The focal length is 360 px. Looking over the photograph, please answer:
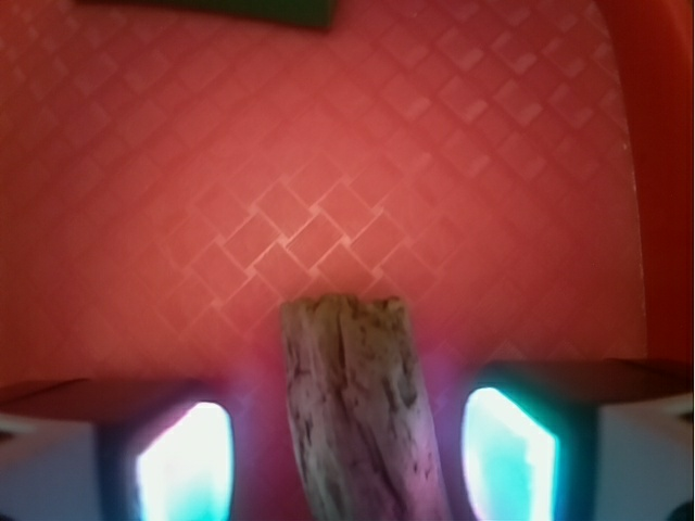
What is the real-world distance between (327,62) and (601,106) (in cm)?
6.8

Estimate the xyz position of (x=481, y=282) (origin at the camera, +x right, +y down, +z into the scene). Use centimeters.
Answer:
(3.4, 0.4, 7.9)

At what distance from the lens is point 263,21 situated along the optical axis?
81 mm

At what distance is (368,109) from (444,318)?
0.164 feet

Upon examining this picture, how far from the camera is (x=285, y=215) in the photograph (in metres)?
0.079

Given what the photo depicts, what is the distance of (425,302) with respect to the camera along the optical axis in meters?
0.078

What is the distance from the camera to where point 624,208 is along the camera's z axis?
81 millimetres

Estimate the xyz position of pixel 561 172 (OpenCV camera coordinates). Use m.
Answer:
(0.055, -0.022, 0.081)

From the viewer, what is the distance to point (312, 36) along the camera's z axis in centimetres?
8.2

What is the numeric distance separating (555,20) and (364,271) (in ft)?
0.268

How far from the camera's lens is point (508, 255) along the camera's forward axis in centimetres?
8.0

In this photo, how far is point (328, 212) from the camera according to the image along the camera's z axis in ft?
0.259

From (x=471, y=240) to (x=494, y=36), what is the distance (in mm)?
51

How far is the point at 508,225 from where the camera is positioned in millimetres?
80

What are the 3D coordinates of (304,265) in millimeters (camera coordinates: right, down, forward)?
(-6, 0, 78)

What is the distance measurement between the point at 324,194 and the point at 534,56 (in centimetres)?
6.3

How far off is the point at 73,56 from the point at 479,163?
0.327ft

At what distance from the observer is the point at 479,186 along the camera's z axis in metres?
0.081
